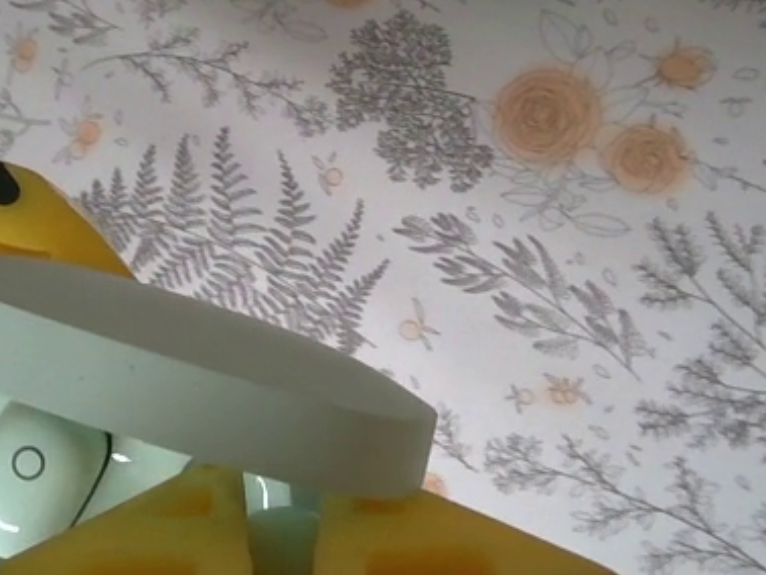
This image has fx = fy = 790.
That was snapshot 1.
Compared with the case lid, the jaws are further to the right in the image.
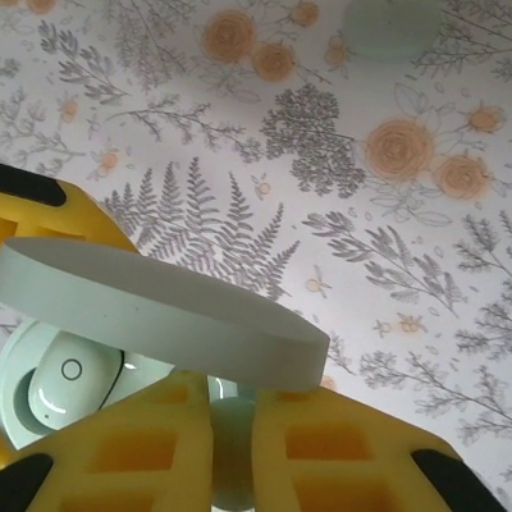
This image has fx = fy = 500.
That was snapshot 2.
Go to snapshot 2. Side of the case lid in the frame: left.
